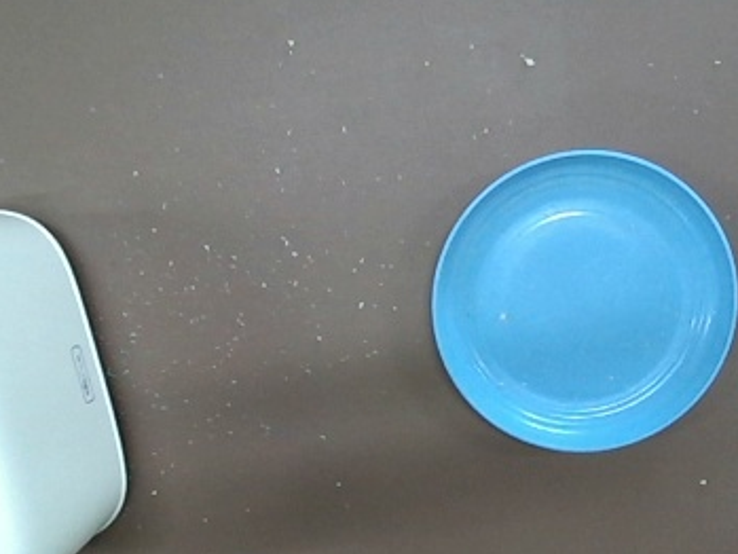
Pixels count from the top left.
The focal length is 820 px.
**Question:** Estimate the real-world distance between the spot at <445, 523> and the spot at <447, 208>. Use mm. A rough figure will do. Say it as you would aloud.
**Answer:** two hundred twenty-one millimetres

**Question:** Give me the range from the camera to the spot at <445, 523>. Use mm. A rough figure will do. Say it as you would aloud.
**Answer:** five hundred seventy millimetres

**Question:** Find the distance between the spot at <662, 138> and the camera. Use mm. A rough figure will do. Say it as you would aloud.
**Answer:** five hundred thirty-five millimetres

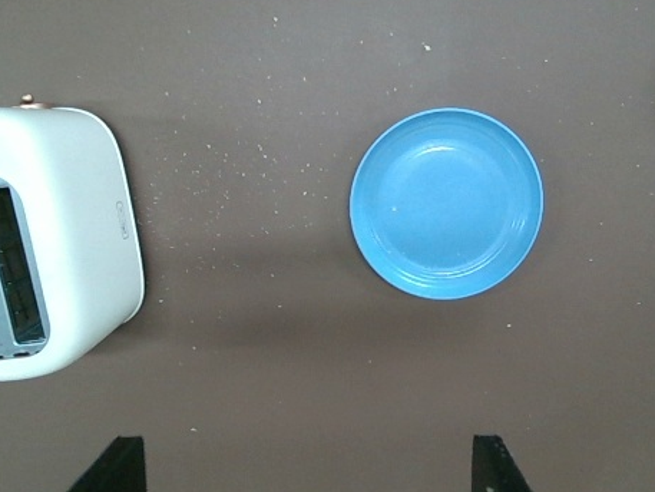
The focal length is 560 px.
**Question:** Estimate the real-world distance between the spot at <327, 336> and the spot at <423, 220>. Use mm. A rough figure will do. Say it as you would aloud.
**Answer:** one hundred sixty-eight millimetres

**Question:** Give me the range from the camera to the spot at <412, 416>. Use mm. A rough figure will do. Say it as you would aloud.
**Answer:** six hundred forty-one millimetres

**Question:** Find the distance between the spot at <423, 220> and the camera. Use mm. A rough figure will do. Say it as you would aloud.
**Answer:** five hundred eighty-five millimetres

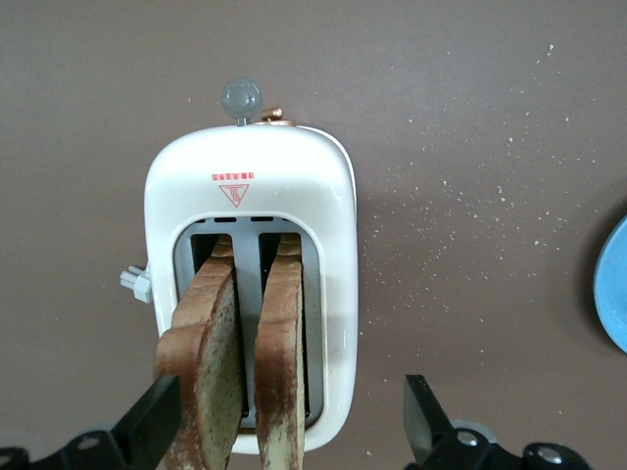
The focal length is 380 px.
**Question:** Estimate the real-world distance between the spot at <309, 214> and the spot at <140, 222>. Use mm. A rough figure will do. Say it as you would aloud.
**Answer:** two hundred fifty-one millimetres

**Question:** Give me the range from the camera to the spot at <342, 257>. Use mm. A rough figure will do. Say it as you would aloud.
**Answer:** two hundred twenty-four millimetres

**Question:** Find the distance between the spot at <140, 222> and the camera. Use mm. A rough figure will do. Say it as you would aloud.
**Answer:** three hundred ninety-two millimetres

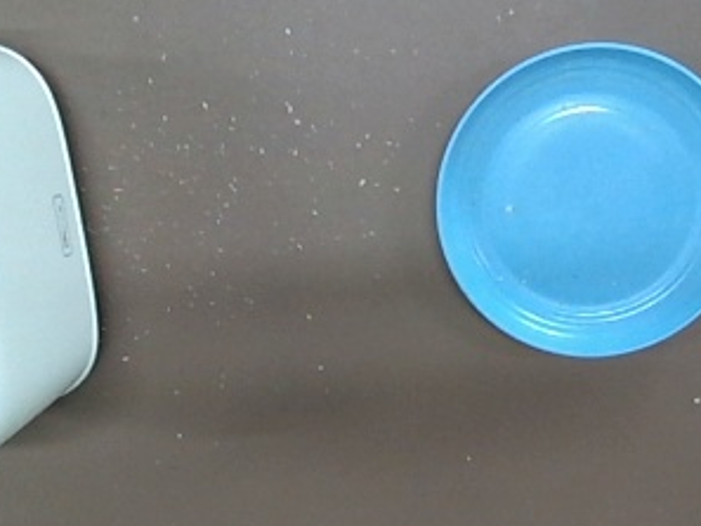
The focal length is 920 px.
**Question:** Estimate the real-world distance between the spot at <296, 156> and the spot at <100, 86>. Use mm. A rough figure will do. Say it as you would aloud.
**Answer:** one hundred thirty-one millimetres

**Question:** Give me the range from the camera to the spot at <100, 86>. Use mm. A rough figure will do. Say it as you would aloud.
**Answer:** five hundred ninety-two millimetres

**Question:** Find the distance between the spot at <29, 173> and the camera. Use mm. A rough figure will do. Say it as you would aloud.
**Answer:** five hundred thirty-five millimetres

